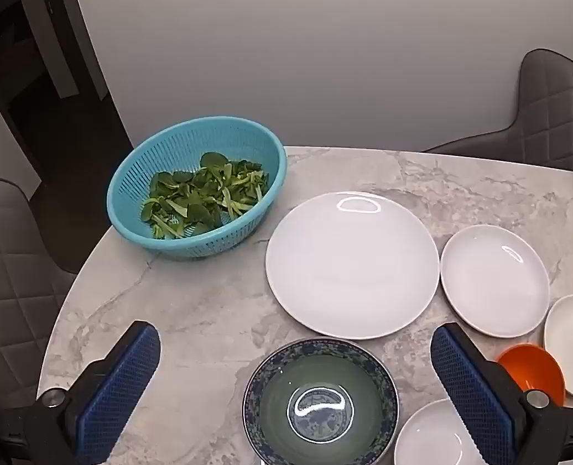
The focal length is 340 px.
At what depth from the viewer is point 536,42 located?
66.9cm

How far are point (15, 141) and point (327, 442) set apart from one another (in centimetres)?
220.5

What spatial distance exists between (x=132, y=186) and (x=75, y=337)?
25.9 cm

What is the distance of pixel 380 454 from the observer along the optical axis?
284mm

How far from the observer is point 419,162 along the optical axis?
1.985ft

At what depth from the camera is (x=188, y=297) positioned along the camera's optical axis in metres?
0.48

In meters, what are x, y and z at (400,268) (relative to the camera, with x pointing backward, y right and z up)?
(-0.476, 0.164, -0.052)

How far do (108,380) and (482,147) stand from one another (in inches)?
45.71

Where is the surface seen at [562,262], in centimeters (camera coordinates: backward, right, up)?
(-44.5, 47.2, -5.3)

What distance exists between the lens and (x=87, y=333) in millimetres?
447

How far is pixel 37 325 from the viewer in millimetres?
569

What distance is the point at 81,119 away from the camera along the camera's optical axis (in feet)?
7.43

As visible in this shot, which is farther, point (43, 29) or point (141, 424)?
point (43, 29)

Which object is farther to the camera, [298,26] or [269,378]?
[298,26]

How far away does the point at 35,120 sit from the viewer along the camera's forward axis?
237.8cm

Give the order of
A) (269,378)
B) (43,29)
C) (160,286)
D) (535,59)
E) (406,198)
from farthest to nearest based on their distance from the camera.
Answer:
(43,29), (535,59), (406,198), (160,286), (269,378)

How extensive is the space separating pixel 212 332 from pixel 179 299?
0.238 ft

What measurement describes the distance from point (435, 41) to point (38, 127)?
301.0 centimetres

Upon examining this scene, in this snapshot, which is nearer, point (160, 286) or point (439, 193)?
point (160, 286)

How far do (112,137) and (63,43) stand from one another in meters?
0.95

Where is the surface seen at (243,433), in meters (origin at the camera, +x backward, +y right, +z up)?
(-0.358, -0.053, -0.241)

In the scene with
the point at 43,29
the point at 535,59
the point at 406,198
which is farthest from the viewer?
the point at 43,29

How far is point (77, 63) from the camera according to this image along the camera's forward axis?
204.7 centimetres
